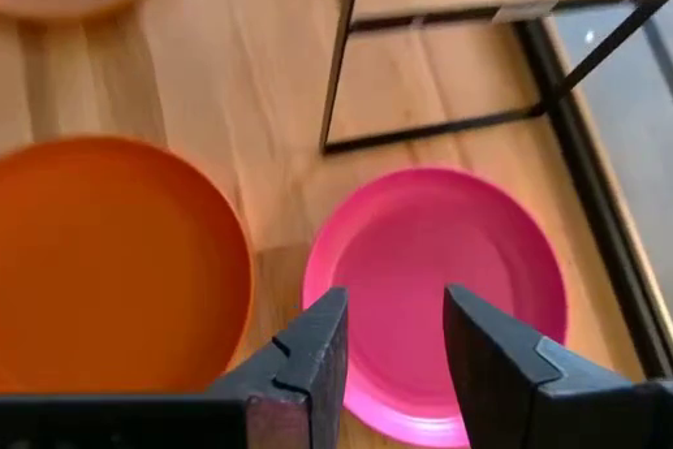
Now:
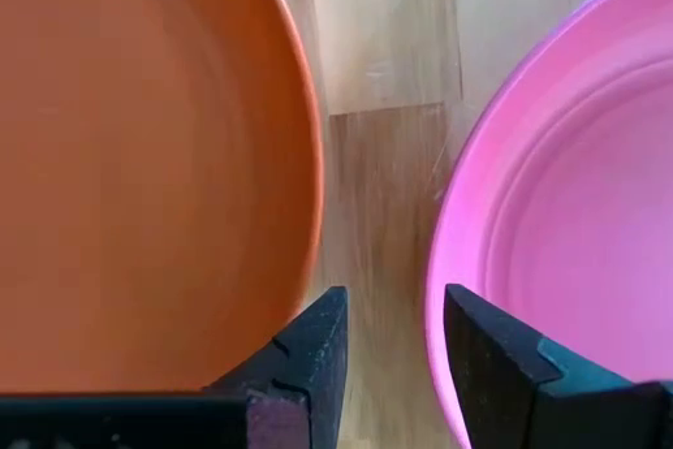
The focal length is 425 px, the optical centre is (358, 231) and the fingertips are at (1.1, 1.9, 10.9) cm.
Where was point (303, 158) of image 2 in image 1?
[244, 271]
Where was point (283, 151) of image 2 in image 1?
[235, 268]
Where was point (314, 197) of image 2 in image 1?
[249, 294]
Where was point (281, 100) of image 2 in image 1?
[234, 246]
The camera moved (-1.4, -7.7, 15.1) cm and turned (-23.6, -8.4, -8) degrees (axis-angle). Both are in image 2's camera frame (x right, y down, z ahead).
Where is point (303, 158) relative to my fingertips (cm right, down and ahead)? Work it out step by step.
In image 1: (244, 271)
Lens distortion: small
Without the rotation = (244, 271) rotated by (23.6, 8.4, 8) degrees = (313, 80)
Parallax in y = 80 − 158 = -78 px
Pixels from centre = 80 − 231 = -151 px
Depth = (focal length × move down − pixels from centre × move ahead) ÷ parallax = (425 × (-7.7) − (-151) × 15.1) ÷ (-78) = (-3272.5 − (-2280.1)) ÷ (-78) = -992.4 ÷ (-78) = 12.7 cm
Right of the camera = (x − centre x) × depth ÷ focal length = (303 − 358) × 12.7 ÷ 425 = -1.6 cm
Down from the camera = (y − centre y) × depth ÷ focal length = (158 − 231) × 12.7 ÷ 425 = -2.2 cm
From the fingertips = (right, down, depth) − fingertips = (-1.6, -2.2, 12.7) − (1.1, 1.9, 10.9) = (-2.7, -4.1, 1.8) cm
Is that point where the fingertips would close? no
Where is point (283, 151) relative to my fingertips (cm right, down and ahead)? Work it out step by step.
In image 1: (235, 268)
Lens distortion: small
Without the rotation = (235, 268) rotated by (23.6, 8.4, 8) degrees = (304, 76)
Parallax in y = 76 − 151 = -75 px
Pixels from centre = 76 − 231 = -155 px
Depth = (focal length × move down − pixels from centre × move ahead) ÷ parallax = (425 × (-7.7) − (-155) × 15.1) ÷ (-75) = (-3272.5 − (-2340.5)) ÷ (-75) = -932 ÷ (-75) = 12.4 cm
Right of the camera = (x − centre x) × depth ÷ focal length = (283 − 358) × 12.4 ÷ 425 = -2.2 cm
Down from the camera = (y − centre y) × depth ÷ focal length = (151 − 231) × 12.4 ÷ 425 = -2.3 cm
From the fingertips = (right, down, depth) − fingertips = (-2.2, -2.3, 12.4) − (1.1, 1.9, 10.9) = (-3.3, -4.2, 1.5) cm
Is that point where the fingertips would close? no
